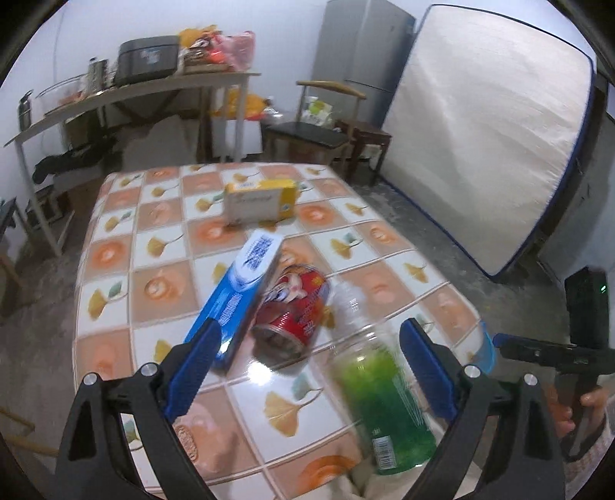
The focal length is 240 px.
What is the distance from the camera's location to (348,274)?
0.356 metres

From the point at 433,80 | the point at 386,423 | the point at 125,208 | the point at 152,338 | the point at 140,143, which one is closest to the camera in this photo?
the point at 386,423

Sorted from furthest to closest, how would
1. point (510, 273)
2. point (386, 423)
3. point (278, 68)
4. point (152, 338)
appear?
point (278, 68) → point (510, 273) → point (152, 338) → point (386, 423)

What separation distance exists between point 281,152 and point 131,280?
1408 millimetres

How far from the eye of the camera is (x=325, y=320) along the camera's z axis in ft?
0.950

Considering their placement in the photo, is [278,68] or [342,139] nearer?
[342,139]

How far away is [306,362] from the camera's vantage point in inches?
9.65

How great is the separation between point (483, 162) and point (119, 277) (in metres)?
1.707

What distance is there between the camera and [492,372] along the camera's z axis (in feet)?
2.385

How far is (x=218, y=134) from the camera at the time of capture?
1.451 m

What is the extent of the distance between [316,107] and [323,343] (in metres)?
1.979

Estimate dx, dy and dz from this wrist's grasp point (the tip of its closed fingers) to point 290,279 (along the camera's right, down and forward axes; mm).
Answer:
(-18, -13, 115)

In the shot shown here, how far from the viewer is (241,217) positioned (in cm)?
38.4

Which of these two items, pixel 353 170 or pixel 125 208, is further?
pixel 353 170

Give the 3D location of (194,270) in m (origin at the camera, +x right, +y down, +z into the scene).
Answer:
(-0.161, 0.016, 0.308)

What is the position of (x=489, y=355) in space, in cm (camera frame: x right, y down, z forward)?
(61.5, 32.8, 57.3)

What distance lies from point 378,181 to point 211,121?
1396 mm

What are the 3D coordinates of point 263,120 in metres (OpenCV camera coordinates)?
(-0.349, -1.067, 1.592)

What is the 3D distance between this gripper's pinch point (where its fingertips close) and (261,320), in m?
0.100

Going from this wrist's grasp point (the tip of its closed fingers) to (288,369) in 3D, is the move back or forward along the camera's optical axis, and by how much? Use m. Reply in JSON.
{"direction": "forward", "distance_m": 0.105}

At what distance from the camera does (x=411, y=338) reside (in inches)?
3.86

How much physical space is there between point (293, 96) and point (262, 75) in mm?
379

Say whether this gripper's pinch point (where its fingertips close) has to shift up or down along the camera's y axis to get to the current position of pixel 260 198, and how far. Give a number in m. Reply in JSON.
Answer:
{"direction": "up", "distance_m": 0.132}

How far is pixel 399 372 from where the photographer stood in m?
0.188

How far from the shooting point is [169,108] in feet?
4.021

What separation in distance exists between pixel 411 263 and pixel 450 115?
58.14 inches
